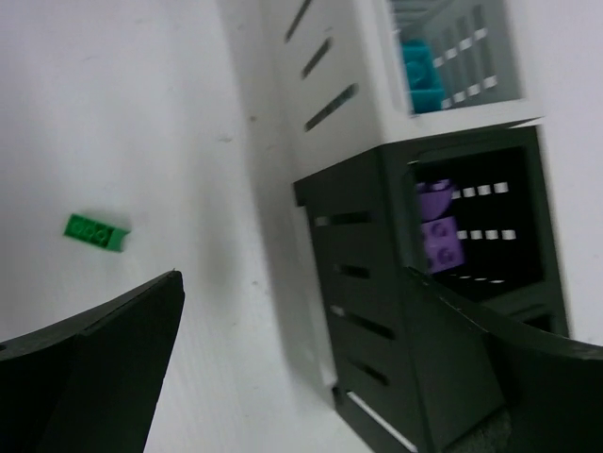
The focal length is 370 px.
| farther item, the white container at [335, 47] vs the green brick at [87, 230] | the green brick |
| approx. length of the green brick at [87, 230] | 3.5 cm |
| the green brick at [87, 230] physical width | 1.5 cm |
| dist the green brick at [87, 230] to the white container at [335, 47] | 18.7 cm |
